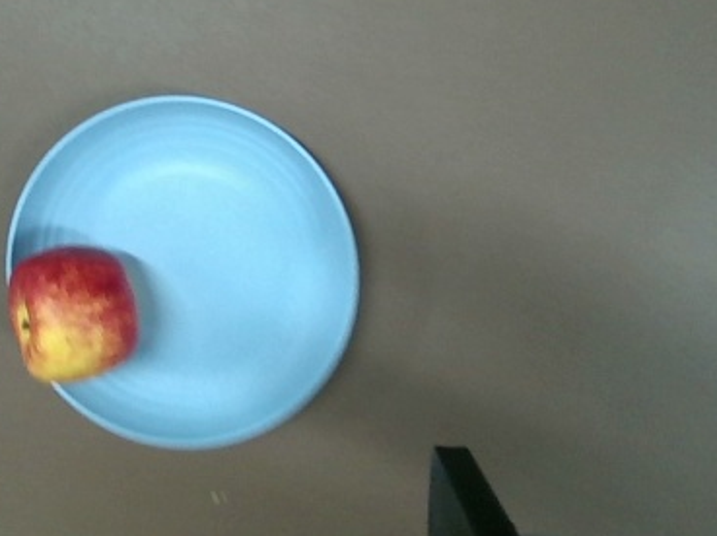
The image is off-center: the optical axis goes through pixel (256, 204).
- Determine the 3D coordinates of the apple in the camera frame, defined as x right, y down, z forward, and express them in millimetres.
= (-95, 46, 385)
